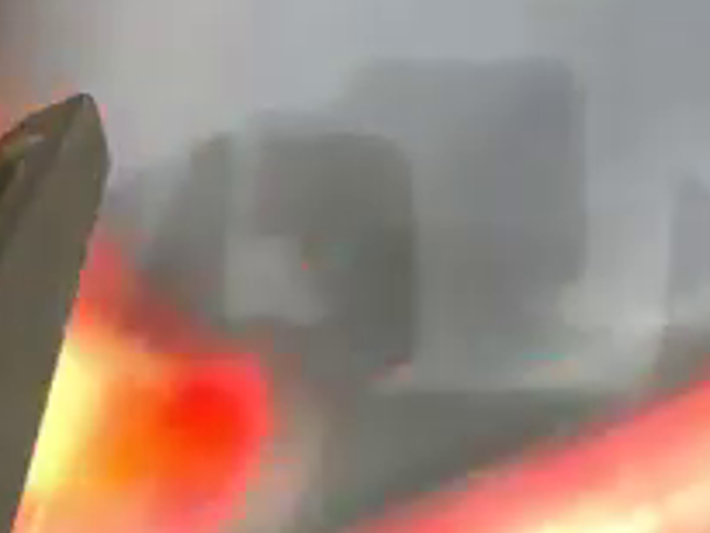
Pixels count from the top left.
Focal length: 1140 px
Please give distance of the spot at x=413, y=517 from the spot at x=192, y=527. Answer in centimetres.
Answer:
Approx. 3.9 cm.
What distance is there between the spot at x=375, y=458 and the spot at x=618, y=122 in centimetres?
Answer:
Approx. 8.0 cm.
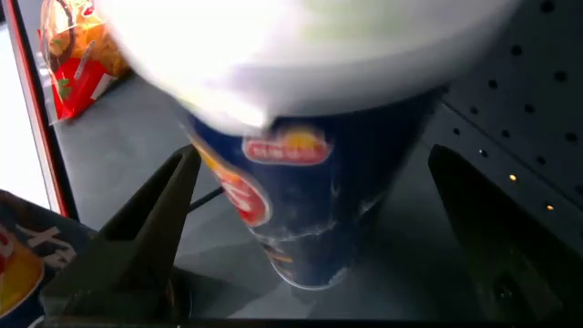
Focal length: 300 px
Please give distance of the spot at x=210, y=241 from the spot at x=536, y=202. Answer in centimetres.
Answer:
Approx. 23.4 cm.
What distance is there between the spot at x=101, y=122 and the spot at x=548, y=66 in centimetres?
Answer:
Approx. 35.9 cm.
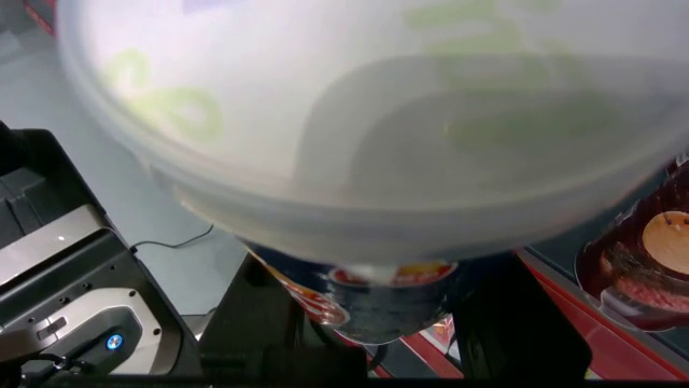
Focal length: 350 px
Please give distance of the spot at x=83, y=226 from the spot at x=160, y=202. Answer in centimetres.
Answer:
Approx. 98.5 cm.
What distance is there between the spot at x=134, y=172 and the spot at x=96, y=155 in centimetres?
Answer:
Approx. 20.8 cm.
